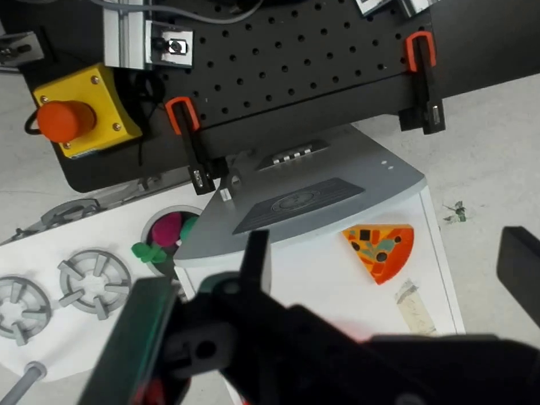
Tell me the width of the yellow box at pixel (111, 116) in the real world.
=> 3.1 inches
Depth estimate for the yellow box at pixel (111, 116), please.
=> 16.5 inches
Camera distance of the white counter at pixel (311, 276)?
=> 16.5 inches
